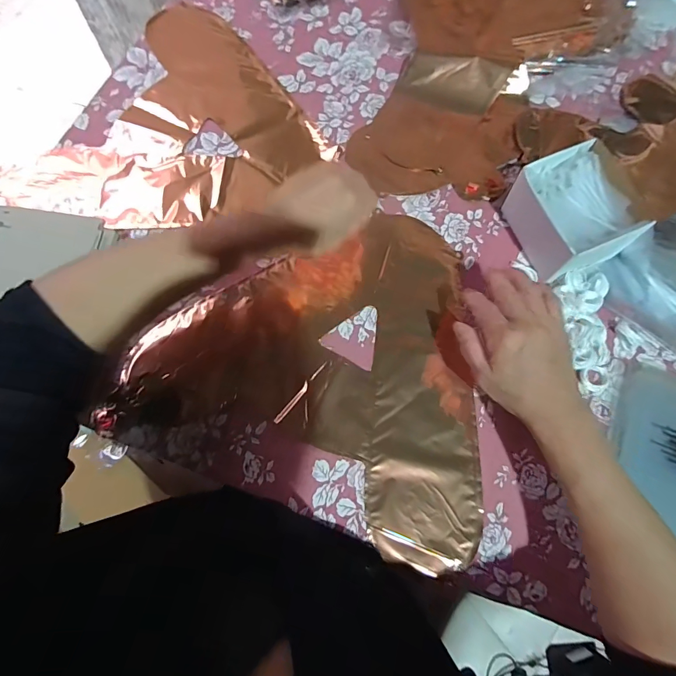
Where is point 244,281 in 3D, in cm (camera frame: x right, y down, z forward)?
(-10.9, -6.6, 45.3)

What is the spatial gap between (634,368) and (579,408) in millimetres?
167

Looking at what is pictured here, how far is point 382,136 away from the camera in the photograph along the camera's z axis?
524 mm

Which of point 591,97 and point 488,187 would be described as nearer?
point 488,187

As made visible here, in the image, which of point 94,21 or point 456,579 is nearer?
point 456,579

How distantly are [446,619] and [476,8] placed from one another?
94.3cm

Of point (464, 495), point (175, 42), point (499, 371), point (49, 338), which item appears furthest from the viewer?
point (175, 42)

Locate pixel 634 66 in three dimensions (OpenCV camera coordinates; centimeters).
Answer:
(44.5, -40.9, 58.4)

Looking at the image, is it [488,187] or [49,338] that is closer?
[49,338]

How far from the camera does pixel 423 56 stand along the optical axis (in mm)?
530

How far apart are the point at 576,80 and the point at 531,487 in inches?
22.97

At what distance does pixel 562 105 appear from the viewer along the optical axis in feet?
1.832

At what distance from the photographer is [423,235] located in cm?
48.1

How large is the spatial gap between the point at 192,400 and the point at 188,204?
24.5cm

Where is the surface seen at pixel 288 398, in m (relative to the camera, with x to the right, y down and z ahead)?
(-0.052, 0.064, 0.413)

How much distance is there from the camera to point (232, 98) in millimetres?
531

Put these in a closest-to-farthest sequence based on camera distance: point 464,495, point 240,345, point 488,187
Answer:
point 464,495
point 240,345
point 488,187

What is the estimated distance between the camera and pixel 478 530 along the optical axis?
379 mm

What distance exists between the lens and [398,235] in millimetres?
476

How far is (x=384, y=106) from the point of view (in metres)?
0.540

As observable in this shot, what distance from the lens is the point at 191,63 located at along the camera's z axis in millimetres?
545

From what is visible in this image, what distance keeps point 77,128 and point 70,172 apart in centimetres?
7.0

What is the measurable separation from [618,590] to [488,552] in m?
0.111
